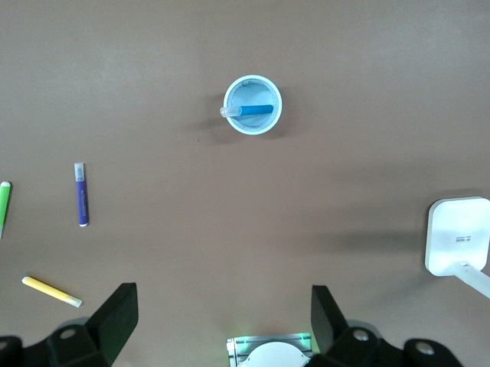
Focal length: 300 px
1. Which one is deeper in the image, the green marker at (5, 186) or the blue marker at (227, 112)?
The green marker.
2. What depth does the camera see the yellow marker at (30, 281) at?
0.643 m.
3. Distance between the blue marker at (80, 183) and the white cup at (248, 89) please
0.376 m.
